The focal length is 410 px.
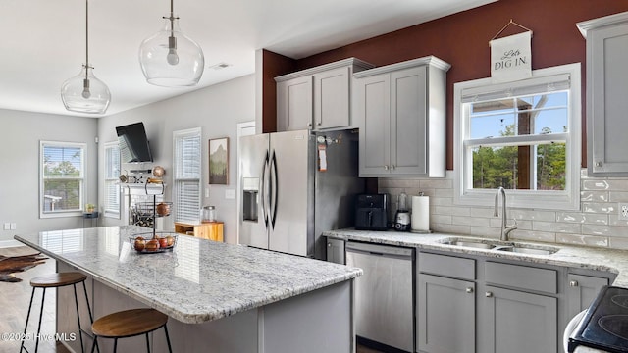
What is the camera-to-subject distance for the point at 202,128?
6.16 m

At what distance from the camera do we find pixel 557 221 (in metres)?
2.87

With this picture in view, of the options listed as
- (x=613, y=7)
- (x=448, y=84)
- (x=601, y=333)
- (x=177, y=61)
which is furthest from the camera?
(x=448, y=84)

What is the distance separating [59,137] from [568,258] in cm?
929

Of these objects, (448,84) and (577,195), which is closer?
(577,195)

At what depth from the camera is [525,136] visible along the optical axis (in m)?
3.12

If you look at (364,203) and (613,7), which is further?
(364,203)

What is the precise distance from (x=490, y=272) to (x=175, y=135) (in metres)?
5.50

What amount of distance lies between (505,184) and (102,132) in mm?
8424

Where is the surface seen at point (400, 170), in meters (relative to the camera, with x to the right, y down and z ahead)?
(0.72, -0.05, 3.38)

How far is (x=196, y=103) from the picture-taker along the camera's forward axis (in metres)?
6.29

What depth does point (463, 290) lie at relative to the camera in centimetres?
269

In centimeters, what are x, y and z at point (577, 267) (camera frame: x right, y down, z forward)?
(145, 50, 224)

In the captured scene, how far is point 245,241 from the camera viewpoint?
157 inches

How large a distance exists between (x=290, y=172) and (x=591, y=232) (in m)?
2.25

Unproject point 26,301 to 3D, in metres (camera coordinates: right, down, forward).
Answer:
(-3.06, 1.33, 4.34)

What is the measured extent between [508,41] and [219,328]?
284 centimetres

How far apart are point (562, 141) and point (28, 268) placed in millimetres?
6854

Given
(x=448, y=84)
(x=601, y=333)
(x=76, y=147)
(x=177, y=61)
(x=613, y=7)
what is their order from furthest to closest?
1. (x=76, y=147)
2. (x=448, y=84)
3. (x=613, y=7)
4. (x=177, y=61)
5. (x=601, y=333)

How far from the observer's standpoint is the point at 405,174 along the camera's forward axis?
3.34m

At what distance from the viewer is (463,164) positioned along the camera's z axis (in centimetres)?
338

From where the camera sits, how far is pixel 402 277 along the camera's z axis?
2.98m

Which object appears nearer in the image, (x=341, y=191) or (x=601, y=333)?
(x=601, y=333)
